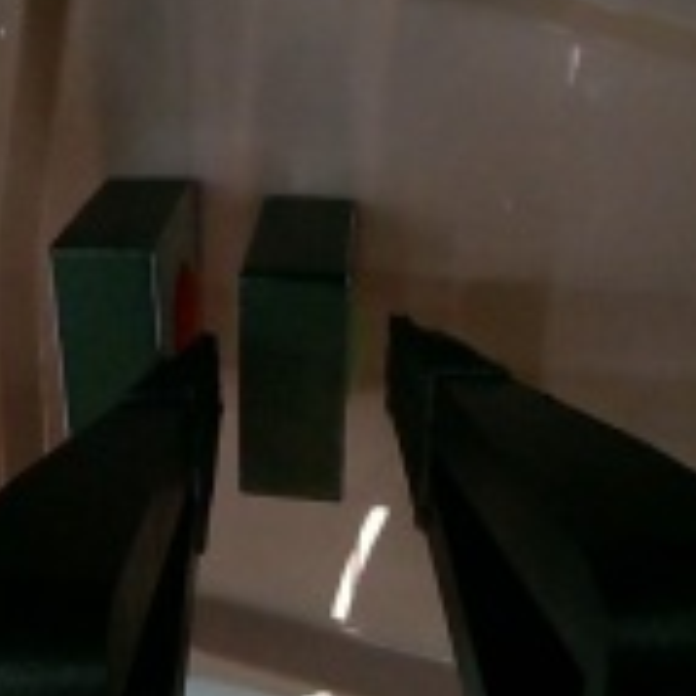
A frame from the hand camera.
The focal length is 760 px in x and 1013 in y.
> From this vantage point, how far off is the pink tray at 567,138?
The distance from the camera to the pink tray at 567,138 is 160 millimetres.
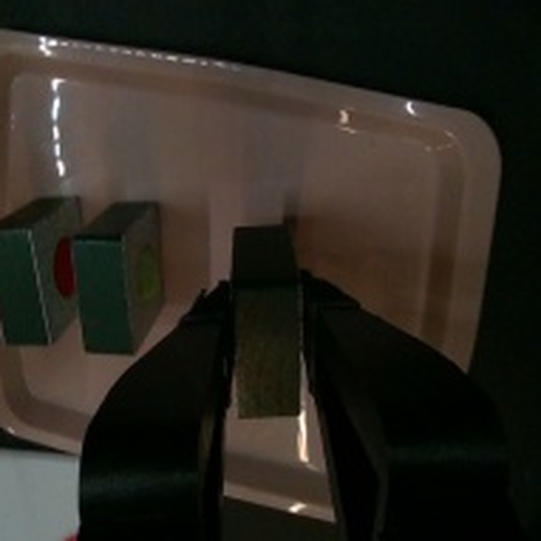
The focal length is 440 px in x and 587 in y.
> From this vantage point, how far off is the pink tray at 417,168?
The distance from the camera to the pink tray at 417,168 is 169 millimetres.
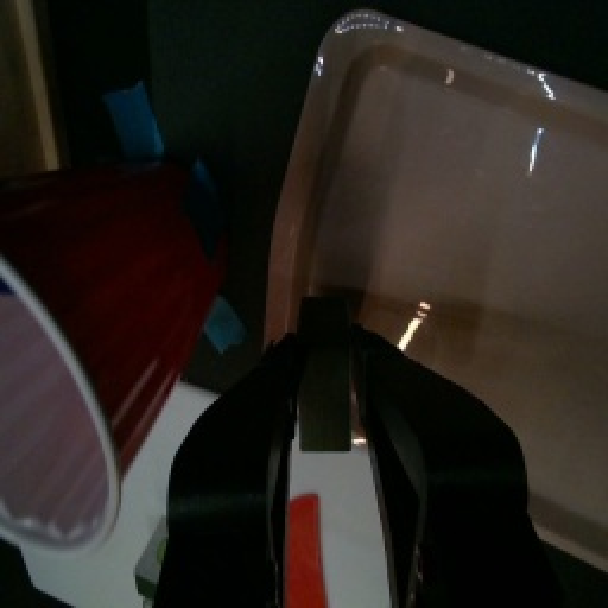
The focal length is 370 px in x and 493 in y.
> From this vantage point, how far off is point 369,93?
The distance from the camera to point 369,93 is 144 millimetres.
